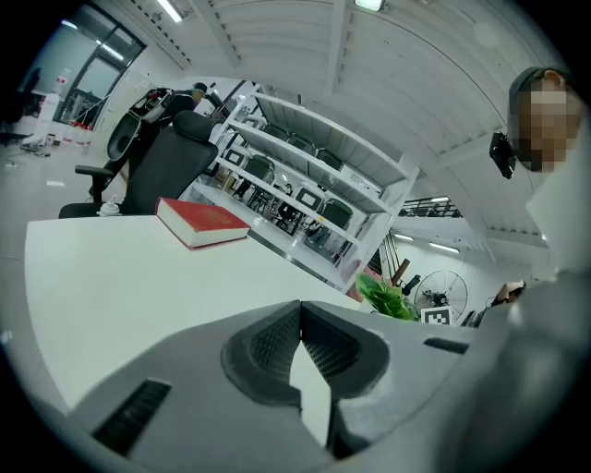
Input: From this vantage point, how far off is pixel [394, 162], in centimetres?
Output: Looks like 107.6 centimetres.
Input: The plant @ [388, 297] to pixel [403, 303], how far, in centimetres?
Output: Around 4.4 centimetres, point to point.
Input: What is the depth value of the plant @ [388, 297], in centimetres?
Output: Looks like 28.2 centimetres.
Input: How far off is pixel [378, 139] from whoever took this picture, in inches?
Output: 70.0 inches or so.
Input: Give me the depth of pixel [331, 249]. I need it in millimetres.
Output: That's 4428 millimetres.
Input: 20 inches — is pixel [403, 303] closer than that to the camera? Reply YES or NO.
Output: YES
